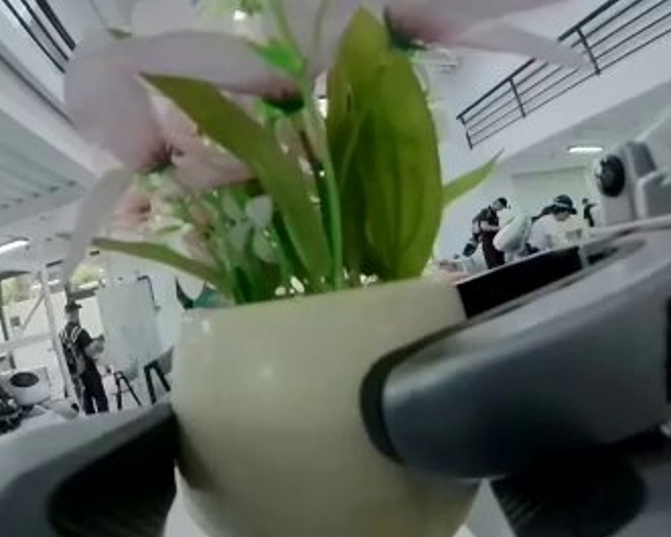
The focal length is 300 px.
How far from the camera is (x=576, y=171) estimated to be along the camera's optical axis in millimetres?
6213

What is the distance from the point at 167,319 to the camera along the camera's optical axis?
4.228 m

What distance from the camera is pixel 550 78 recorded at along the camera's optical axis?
371.7 centimetres

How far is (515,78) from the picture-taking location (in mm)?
4300

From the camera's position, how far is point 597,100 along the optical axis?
10.373ft

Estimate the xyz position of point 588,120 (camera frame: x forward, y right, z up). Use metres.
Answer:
(3.453, 3.756, 2.179)

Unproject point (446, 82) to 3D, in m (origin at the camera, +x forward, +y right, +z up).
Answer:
(5.909, 2.476, 4.157)

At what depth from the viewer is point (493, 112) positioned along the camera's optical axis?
16.389 ft

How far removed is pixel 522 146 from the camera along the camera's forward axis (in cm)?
466.8

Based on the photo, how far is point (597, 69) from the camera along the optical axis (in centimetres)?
298.5

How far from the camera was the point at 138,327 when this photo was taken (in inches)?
160.69
